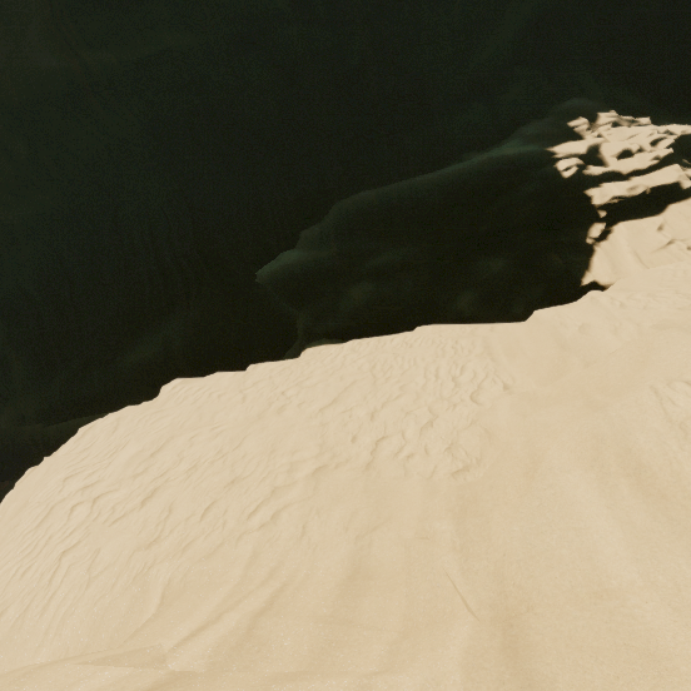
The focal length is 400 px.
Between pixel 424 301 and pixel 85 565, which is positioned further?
pixel 424 301

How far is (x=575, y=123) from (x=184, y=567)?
21.5m

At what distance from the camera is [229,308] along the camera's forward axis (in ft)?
75.3

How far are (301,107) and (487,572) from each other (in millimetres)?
22506

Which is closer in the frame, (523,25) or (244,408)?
(244,408)

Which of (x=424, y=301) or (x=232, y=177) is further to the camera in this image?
(x=232, y=177)

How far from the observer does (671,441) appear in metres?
3.11

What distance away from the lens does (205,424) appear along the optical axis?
9.62 meters

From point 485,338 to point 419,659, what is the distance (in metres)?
8.70

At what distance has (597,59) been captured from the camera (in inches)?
778

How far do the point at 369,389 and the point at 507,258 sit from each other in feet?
34.2

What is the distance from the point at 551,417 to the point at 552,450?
47 centimetres

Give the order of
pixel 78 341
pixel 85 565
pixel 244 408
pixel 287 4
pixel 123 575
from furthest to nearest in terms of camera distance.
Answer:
pixel 78 341
pixel 287 4
pixel 244 408
pixel 85 565
pixel 123 575

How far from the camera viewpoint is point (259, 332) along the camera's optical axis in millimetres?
22849

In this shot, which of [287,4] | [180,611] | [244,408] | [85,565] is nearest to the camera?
[180,611]

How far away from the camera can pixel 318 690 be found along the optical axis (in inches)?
91.6

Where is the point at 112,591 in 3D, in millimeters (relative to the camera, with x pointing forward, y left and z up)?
(5400, 3049, -3197)

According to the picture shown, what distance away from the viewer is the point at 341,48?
1894 centimetres

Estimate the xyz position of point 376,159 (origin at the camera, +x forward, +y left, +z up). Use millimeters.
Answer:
(20541, -1616, 9788)

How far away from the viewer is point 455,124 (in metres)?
20.0

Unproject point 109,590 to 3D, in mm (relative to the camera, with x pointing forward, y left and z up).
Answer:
(5448, 3109, -3209)

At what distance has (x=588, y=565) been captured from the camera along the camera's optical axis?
9.08ft

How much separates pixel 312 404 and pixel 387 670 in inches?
266
